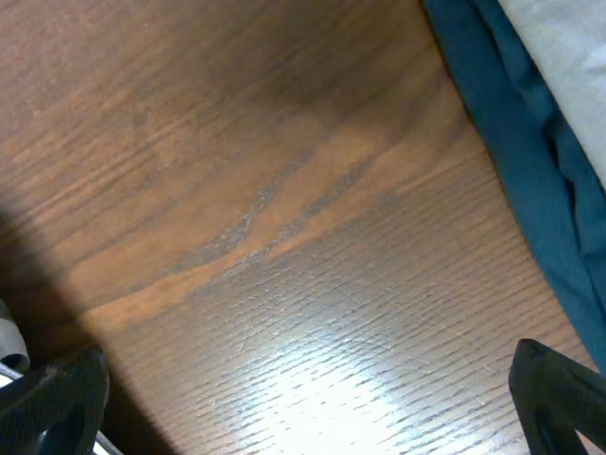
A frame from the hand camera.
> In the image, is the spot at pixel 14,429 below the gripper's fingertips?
Yes
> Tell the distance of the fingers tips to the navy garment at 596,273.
Approx. 169 millimetres
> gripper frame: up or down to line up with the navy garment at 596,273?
Down
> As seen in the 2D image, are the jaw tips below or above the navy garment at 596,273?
Below
